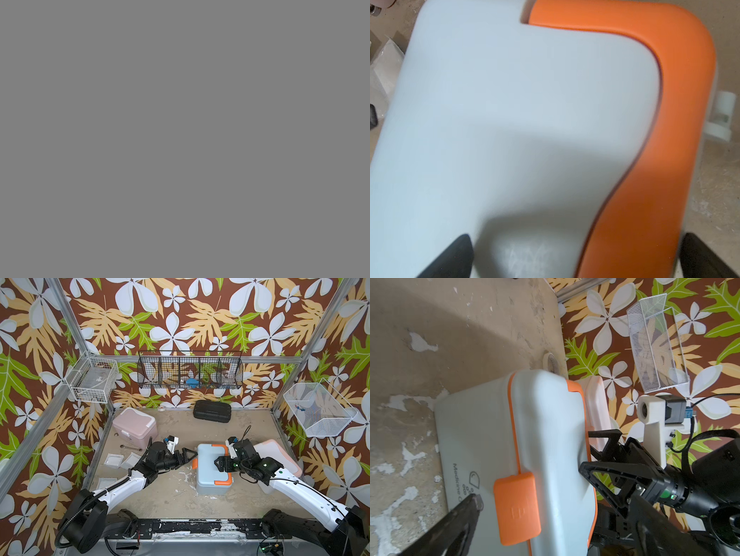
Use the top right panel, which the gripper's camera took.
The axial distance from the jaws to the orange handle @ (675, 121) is 0.012 m.
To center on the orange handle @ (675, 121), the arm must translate right.
